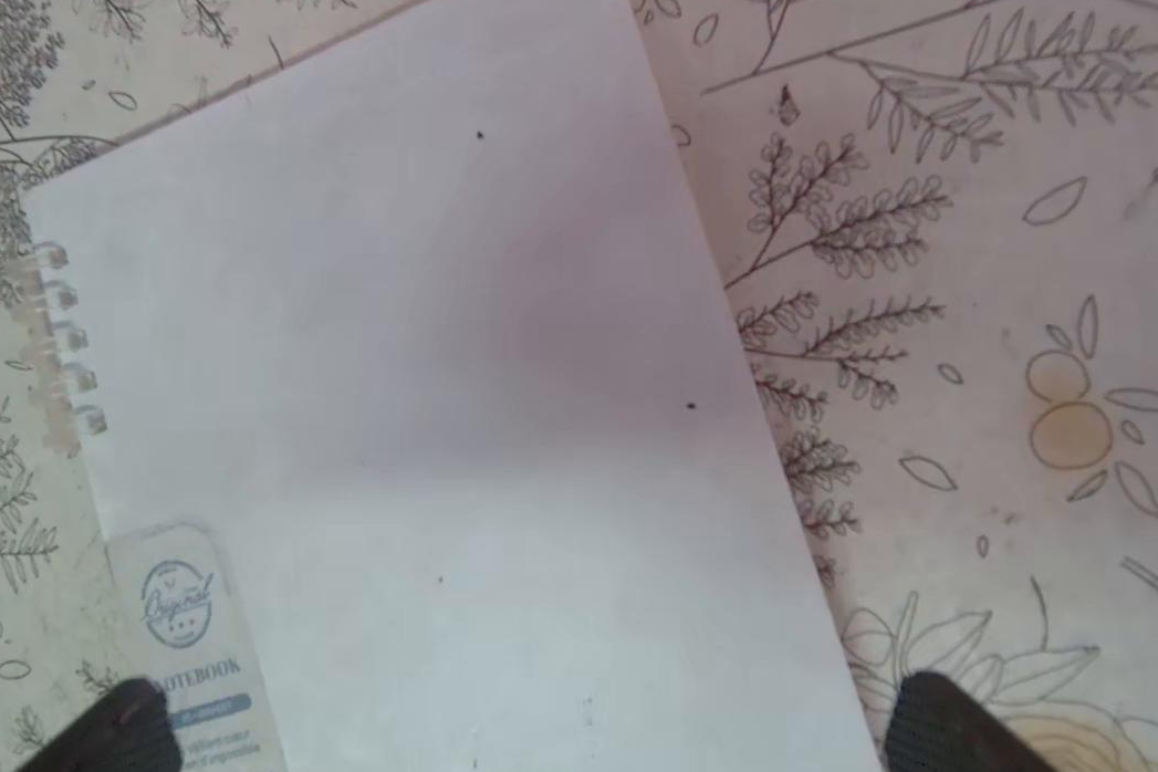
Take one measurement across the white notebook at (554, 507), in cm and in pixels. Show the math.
Actual size ≈ 12.6 cm
Edges: (241, 611), (770, 437)
Size in pixels = √((770 − 241)² + (611 − 437)²) = 557 px
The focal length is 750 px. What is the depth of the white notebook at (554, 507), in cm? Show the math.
Depth = focal length × actual size / size in pixels = 750 × 12.6 / 557 = 17.0 cm
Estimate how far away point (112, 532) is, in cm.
18.3
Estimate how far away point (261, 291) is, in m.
0.170
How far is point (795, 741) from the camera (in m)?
0.143
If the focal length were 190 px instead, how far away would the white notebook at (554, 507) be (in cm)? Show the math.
Depth = focal length × actual size / size in pixels = 190 × 12.6 / 557 = 4.3 cm
